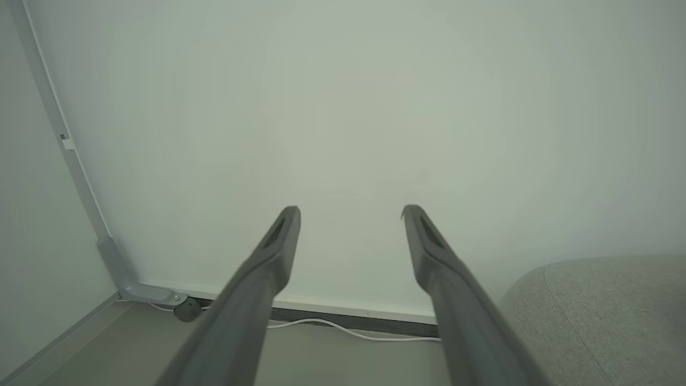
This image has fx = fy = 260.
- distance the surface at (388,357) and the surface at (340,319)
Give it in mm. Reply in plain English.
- roughly 123 mm
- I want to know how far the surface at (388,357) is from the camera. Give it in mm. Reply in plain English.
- I'd say 505 mm.
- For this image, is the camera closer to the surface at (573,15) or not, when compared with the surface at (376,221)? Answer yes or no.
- yes
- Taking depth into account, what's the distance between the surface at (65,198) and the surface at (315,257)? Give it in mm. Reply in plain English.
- They're about 532 mm apart.
